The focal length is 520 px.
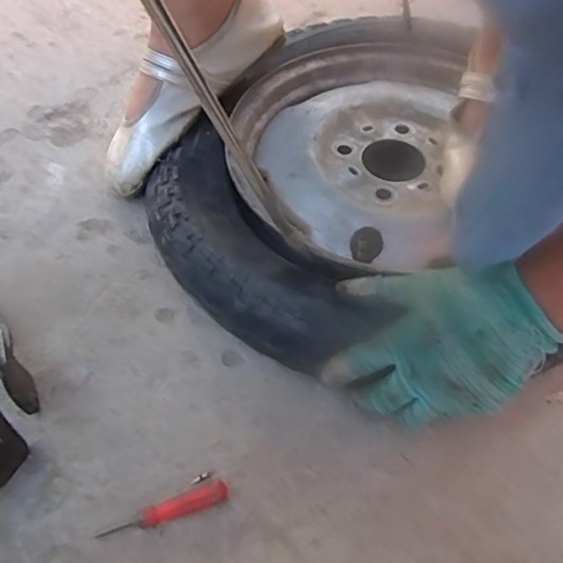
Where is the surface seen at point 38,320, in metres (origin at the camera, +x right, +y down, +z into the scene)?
(-0.215, 0.035, 0.461)

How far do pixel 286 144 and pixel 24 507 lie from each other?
38.0cm

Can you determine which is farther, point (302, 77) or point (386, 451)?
point (302, 77)

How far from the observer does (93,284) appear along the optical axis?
487mm

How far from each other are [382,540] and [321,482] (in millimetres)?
56

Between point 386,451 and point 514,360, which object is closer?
point 514,360

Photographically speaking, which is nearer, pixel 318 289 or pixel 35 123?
pixel 318 289

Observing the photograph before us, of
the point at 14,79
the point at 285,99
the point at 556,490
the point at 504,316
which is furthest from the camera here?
the point at 14,79

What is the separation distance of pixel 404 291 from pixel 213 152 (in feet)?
0.825

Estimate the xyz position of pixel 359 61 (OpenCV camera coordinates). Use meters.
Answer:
(0.089, -0.251, 0.593)

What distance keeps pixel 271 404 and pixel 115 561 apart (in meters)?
0.154

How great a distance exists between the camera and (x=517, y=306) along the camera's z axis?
0.330 meters

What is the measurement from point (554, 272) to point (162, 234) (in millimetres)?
303

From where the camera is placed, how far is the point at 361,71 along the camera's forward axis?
598 millimetres

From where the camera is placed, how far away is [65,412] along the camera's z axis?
409 millimetres

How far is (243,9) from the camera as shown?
50.0 cm

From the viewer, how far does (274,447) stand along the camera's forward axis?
0.399 meters

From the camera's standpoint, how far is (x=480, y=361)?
1.082 ft

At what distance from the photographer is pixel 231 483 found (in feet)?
1.246

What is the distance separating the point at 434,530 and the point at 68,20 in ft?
2.665

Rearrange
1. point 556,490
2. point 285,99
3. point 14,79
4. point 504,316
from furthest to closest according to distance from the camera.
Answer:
point 14,79 > point 285,99 > point 556,490 > point 504,316

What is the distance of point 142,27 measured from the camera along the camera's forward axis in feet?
2.440

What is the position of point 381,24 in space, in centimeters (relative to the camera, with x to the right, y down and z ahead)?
(11.6, -29.9, 60.5)
